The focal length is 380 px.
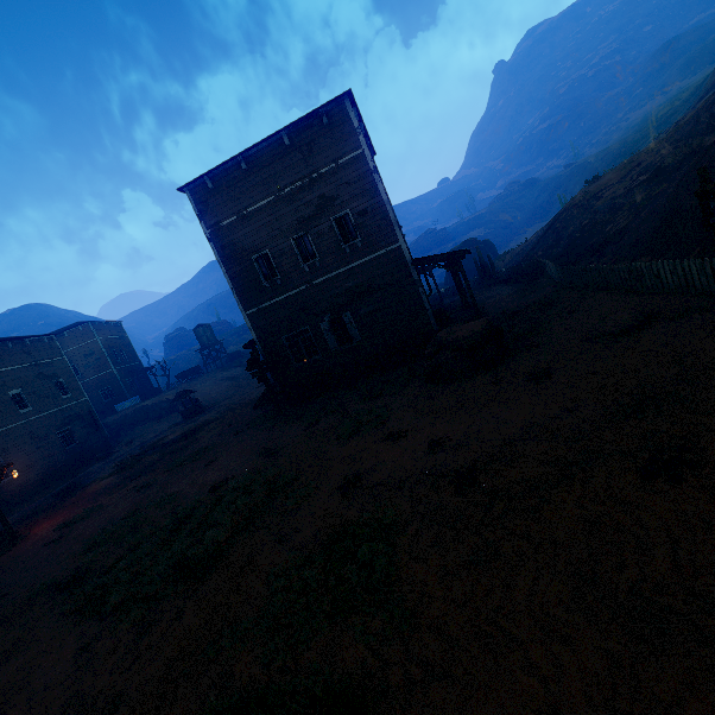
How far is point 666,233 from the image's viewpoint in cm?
1472

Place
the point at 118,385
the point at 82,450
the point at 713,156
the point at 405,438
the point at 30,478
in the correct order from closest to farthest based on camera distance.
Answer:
the point at 405,438
the point at 713,156
the point at 30,478
the point at 82,450
the point at 118,385

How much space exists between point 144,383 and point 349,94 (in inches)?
1906

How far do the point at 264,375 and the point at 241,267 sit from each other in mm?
5062

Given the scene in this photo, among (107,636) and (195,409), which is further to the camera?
(195,409)

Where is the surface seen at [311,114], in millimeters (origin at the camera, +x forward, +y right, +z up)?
(15308, -1855, 9800)

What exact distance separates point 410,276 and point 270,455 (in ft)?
30.1

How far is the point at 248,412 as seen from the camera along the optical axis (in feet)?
73.2

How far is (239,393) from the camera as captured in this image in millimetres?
33740

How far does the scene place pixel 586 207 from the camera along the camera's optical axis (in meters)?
26.6

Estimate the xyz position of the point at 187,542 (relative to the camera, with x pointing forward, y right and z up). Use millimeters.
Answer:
(8696, -3923, -4242)

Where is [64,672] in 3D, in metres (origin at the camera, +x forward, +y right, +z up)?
(6.12, -4.75, -5.11)

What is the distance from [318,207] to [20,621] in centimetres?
1577

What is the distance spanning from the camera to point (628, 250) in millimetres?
16414

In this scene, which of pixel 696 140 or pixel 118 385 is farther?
pixel 118 385

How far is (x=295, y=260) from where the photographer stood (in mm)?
16831

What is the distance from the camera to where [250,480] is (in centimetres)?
1104

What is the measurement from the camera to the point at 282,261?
17.0 metres

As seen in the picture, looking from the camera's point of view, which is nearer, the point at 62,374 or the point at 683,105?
the point at 62,374

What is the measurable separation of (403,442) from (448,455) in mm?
1661

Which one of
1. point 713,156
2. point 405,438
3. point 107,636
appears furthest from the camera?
point 713,156

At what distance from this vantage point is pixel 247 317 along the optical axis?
700 inches

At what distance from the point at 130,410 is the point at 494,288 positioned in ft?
128
